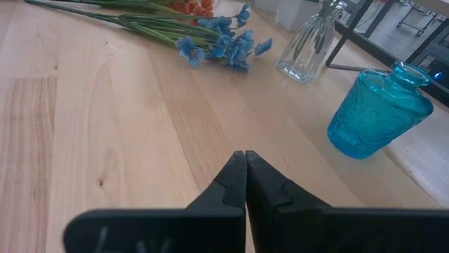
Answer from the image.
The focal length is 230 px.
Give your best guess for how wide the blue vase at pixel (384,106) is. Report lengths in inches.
2.7 inches
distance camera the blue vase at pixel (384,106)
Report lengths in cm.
20.8 centimetres
